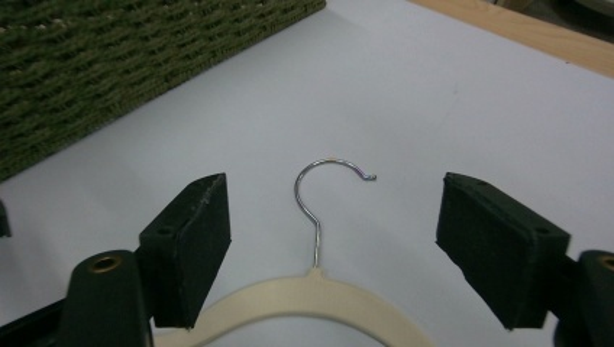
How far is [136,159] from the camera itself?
222 millimetres

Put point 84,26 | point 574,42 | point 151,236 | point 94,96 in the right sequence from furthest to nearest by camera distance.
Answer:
1. point 574,42
2. point 94,96
3. point 84,26
4. point 151,236

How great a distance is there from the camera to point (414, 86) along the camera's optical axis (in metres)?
0.256

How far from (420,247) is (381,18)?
9.69 inches

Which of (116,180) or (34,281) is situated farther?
(116,180)

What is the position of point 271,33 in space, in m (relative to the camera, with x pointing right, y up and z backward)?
(-0.034, 0.135, -0.304)

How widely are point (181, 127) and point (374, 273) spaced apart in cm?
17.3

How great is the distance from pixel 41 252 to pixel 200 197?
0.544ft

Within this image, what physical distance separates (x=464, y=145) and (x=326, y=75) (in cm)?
12.3

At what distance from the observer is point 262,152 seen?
221 mm

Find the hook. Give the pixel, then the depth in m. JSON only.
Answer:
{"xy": [317, 243], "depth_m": 0.179}

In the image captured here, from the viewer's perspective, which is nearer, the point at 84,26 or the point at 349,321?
the point at 349,321

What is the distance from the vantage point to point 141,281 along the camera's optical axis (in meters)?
0.070

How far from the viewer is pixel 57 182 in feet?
0.699

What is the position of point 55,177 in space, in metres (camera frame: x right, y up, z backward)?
(-0.173, -0.003, -0.216)

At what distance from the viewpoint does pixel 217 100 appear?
0.256m

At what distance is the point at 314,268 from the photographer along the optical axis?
0.170 m

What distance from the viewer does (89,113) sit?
22.8 centimetres
